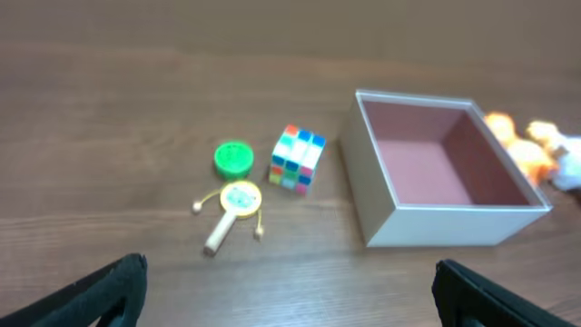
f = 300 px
Prompt: How far is the surface at (x=556, y=271) away from the surface at (x=318, y=237)? (in meters)
Response: 0.322

Prompt: How far is the surface at (x=454, y=55) from where the picture was taken? (in meters)
Response: 0.713

Prompt: Using depth, how far is the surface at (x=454, y=55) from the surface at (x=384, y=139)? (in meters)
Response: 0.393

Prompt: what depth is the surface at (x=93, y=17) at
(in meters)
Response: 0.526

Prompt: Which of the two, the surface at (x=202, y=268) or the surface at (x=182, y=187), is further from the camera?
Response: surface at (x=182, y=187)

